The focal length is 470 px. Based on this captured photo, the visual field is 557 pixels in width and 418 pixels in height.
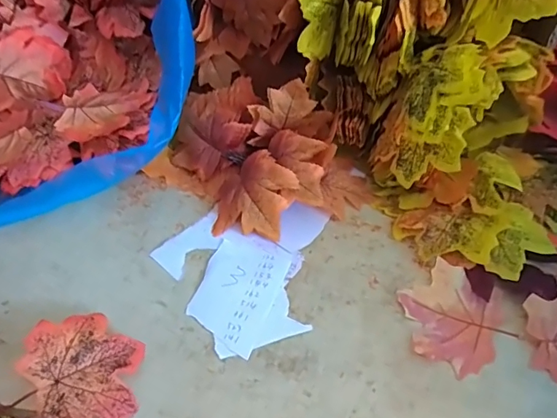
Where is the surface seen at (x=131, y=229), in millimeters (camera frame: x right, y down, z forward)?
(-140, 20, 450)

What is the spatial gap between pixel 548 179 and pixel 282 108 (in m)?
0.27

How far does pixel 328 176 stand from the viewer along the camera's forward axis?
0.48m

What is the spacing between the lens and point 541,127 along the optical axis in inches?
18.78

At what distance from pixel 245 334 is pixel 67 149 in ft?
0.87

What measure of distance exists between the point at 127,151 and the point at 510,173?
1.141 ft

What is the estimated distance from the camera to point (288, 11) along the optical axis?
44.5 centimetres

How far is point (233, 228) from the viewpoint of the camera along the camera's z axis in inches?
17.38

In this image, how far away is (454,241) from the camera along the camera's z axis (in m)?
0.42

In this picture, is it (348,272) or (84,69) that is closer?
(348,272)

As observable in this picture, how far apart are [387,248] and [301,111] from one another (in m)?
0.16

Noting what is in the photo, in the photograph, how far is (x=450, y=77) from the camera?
1.210ft

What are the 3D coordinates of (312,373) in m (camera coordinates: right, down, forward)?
(0.025, 0.122, 0.351)

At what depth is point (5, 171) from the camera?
449 millimetres

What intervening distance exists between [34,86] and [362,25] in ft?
1.21

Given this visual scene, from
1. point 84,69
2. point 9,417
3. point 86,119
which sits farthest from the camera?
point 84,69

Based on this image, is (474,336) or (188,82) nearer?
(474,336)

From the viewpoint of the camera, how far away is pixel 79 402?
322mm

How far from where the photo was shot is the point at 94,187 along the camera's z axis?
1.503 feet

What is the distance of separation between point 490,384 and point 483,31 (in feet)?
0.97

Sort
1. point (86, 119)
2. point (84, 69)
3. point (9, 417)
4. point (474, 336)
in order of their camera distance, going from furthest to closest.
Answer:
point (84, 69)
point (86, 119)
point (474, 336)
point (9, 417)

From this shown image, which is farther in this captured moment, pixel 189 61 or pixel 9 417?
pixel 189 61

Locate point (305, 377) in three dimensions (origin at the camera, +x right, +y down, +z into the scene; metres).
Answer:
(0.020, 0.124, 0.349)
